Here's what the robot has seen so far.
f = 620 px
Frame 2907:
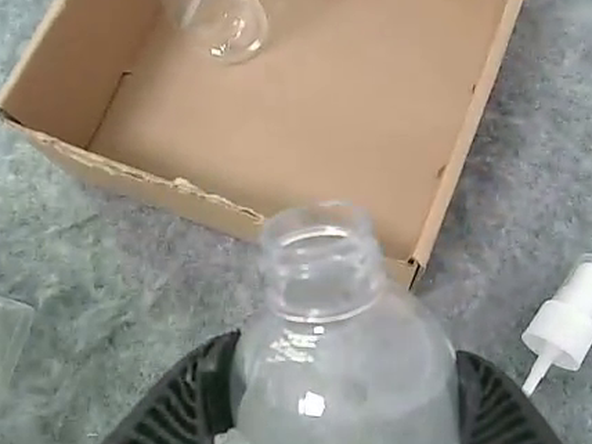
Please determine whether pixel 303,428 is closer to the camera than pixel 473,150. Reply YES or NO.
YES

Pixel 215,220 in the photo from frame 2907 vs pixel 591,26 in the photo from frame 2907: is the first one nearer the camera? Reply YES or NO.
YES

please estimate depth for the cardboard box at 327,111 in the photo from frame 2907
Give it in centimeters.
28.8 cm

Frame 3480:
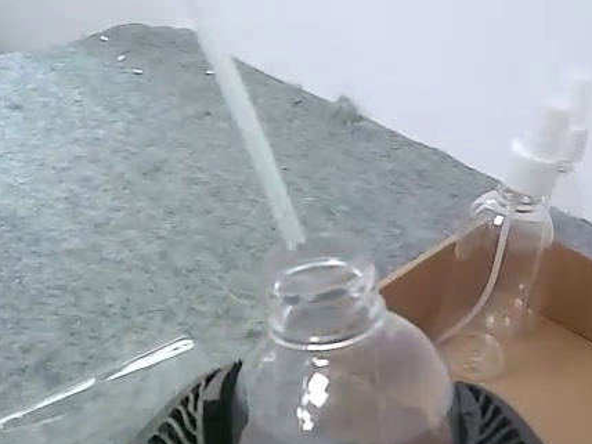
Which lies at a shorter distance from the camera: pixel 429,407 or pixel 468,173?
pixel 429,407

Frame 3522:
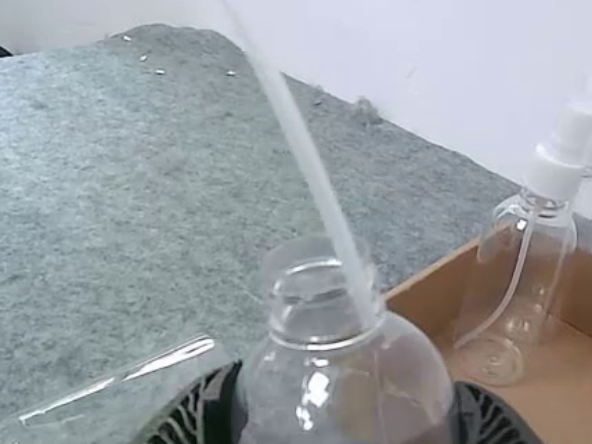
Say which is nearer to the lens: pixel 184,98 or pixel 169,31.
pixel 184,98

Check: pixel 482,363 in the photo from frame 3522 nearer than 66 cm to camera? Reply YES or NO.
YES

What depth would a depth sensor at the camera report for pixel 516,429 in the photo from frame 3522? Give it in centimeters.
9.9 cm

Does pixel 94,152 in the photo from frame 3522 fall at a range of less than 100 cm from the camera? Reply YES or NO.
YES

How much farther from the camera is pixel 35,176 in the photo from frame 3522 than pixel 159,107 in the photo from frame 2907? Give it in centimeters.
16.1 cm

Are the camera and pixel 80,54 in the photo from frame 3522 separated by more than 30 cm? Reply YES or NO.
YES

